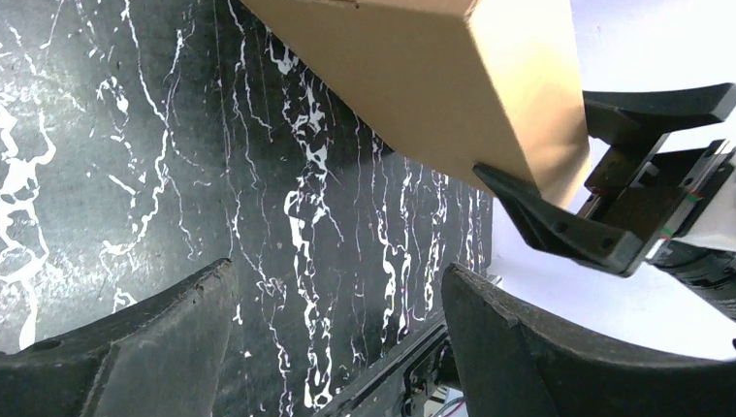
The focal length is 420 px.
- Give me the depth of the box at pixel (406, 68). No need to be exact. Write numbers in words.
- Two hundred forty-four millimetres.
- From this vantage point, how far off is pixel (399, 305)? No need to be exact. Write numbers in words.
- Five hundred eighteen millimetres.
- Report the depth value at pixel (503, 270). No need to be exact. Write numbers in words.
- Eight hundred fifty-one millimetres.
